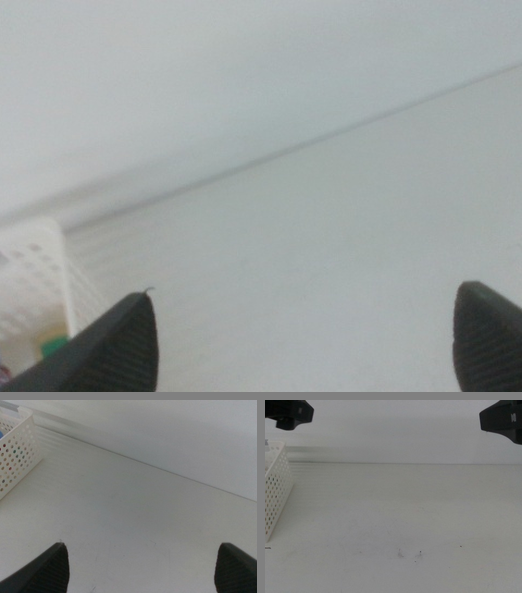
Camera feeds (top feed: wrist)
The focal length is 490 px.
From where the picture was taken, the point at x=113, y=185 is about 55.9 cm away.
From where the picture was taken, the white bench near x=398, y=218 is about 51.5 cm away.
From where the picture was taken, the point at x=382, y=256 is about 49.3 cm away.
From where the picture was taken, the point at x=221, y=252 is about 53.2 cm away.
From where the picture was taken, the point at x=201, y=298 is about 50.6 cm away.
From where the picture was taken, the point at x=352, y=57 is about 51.5 cm away.
